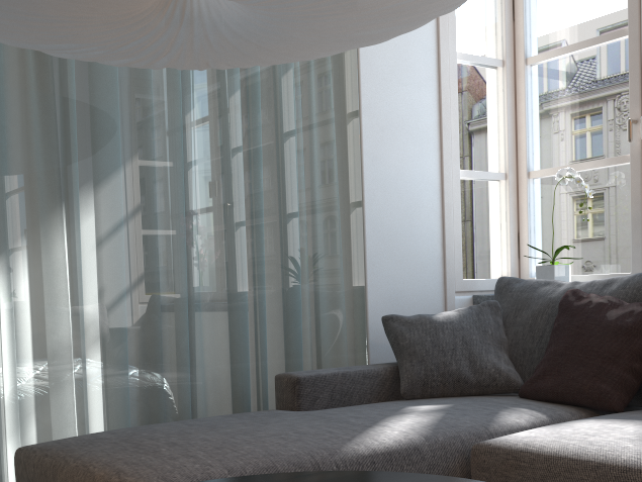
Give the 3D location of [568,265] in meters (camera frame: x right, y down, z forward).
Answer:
(1.08, 0.11, 3.92)

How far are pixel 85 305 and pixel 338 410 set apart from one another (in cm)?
94

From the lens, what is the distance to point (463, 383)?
10.6ft

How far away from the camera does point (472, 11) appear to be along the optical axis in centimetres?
3133

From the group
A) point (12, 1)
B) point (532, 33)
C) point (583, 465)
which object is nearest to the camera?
point (12, 1)

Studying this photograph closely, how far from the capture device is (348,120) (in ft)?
12.4

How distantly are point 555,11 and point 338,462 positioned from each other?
30.9 m

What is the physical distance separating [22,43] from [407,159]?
203 cm

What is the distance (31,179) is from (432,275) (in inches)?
70.9

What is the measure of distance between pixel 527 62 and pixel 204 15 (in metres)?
2.53

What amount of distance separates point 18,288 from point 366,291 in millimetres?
1457

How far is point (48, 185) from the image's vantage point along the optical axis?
9.96 ft

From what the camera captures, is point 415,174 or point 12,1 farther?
point 415,174

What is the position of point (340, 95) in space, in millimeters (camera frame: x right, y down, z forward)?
(80, -591, 3779)

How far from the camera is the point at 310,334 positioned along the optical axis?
361 cm

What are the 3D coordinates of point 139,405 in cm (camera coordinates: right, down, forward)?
(-65, 59, 315)

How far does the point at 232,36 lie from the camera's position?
2.22 meters

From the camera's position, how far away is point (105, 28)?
6.87ft

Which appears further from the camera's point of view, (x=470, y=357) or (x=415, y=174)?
(x=415, y=174)

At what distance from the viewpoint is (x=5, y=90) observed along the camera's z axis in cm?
298

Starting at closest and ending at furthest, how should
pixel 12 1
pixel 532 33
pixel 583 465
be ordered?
pixel 12 1 < pixel 583 465 < pixel 532 33

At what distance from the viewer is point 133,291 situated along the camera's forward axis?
3181mm

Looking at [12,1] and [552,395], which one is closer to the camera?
[12,1]
